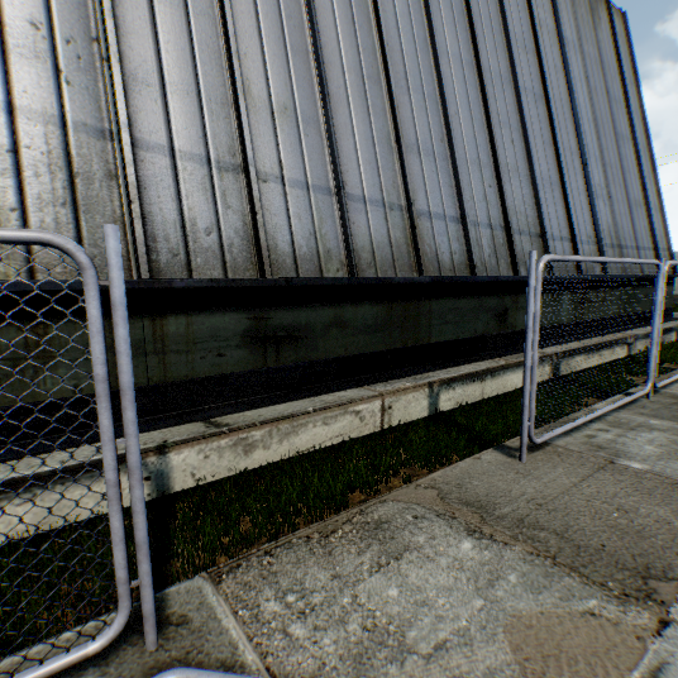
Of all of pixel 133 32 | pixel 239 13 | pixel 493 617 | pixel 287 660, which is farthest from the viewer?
pixel 239 13

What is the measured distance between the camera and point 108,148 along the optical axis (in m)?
4.22

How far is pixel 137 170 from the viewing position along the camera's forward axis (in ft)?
14.3

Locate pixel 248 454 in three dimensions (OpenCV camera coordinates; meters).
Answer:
(-0.97, 1.23, 4.26)

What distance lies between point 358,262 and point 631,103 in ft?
48.4

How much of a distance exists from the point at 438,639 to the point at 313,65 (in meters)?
6.97

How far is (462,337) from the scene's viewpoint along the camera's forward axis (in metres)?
7.64

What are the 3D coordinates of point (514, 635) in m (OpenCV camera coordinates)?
(0.95, 1.62, 2.22)

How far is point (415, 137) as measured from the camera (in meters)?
7.27

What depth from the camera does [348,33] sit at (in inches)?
261

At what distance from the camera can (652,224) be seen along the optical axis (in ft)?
45.1

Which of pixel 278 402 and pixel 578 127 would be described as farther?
pixel 578 127

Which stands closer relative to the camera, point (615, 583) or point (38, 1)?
point (615, 583)

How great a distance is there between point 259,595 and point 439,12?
10266 mm

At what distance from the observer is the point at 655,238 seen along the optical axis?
45.1ft

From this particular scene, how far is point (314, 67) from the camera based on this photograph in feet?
20.0

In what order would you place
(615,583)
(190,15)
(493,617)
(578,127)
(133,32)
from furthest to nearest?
(578,127) > (190,15) > (133,32) > (615,583) > (493,617)

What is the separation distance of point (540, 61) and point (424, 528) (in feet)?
39.4

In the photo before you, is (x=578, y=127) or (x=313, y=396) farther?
(x=578, y=127)

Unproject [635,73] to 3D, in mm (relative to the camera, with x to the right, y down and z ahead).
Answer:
(10522, -9423, 14930)

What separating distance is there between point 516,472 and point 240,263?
12.6 ft

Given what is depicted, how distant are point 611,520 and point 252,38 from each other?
6.83m

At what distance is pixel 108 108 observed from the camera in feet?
14.0
